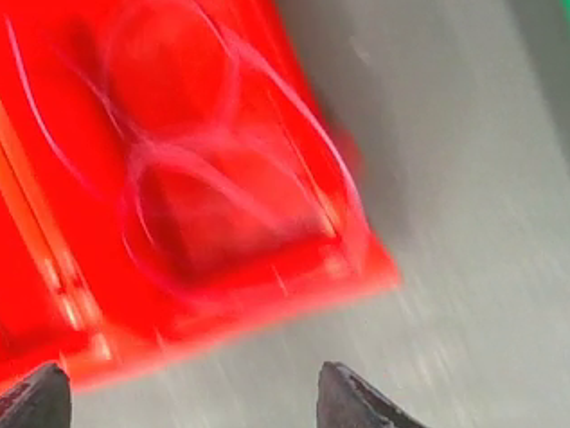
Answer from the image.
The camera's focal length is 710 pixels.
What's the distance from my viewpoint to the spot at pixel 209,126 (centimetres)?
34.0 centimetres

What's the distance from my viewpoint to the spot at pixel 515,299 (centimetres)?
32.4 centimetres

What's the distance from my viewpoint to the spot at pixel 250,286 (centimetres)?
30.7 centimetres

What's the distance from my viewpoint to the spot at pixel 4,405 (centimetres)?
10.8 centimetres

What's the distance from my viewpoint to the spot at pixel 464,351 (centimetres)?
33.4 centimetres

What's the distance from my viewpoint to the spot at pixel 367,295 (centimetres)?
34.0 centimetres

